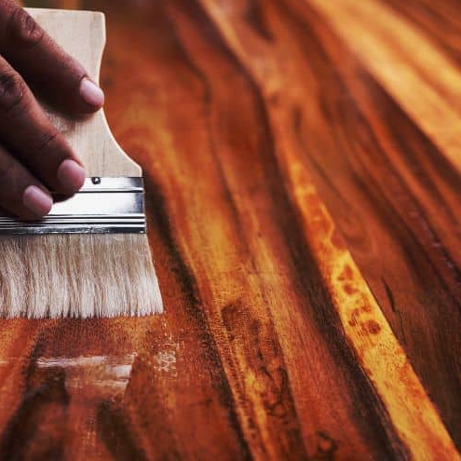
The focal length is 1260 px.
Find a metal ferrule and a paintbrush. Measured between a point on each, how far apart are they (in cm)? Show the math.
Metal ferrule: pixel (63, 214), depth ≈ 49.7 cm
Paintbrush: pixel (64, 238), depth ≈ 49.5 cm
Offset in the image plane ≈ 0.9 cm
Depth offset = 49.7 - 49.5 = 0.2 cm
Total distance = sqrt(offset in the image plane^2 + depth offset^2) = sqrt(0.9^2 + 0.2^2) = 0.9 cm
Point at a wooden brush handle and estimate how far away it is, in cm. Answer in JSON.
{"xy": [90, 126], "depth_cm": 51.5}
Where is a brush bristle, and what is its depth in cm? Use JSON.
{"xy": [41, 277], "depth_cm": 48.4}
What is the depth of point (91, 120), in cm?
51.6
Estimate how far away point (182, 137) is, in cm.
61.5
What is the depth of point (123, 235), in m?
0.497
